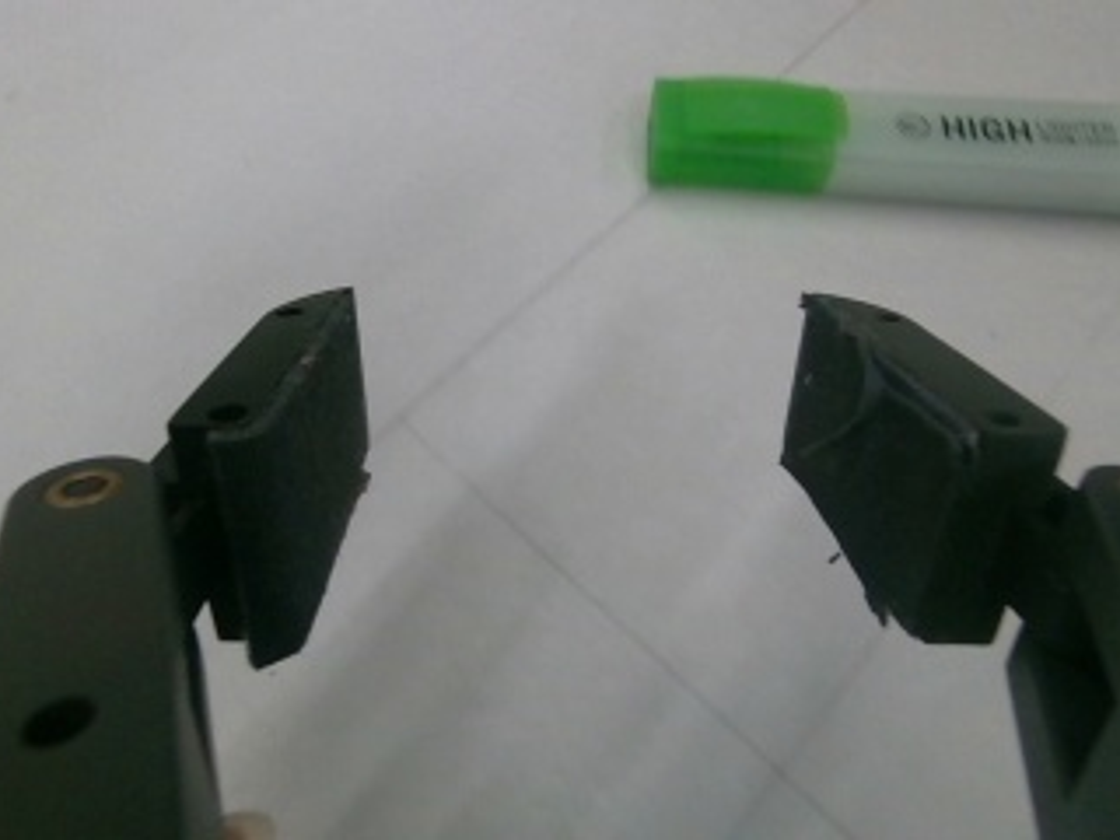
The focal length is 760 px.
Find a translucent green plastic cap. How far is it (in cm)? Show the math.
Location: (743, 131)
Edge pixels: (649, 128), (841, 139)
Span in pixels = sqrt((841 - 649)**2 + (139 - 128)**2) = 192 px
Real span ~ 4.0 cm
Depth = focal length * real span / span in pixels = 760 * 4.0 / 192 = 15.8 cm
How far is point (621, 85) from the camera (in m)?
0.184
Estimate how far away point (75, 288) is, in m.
0.161
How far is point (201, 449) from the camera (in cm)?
7.8
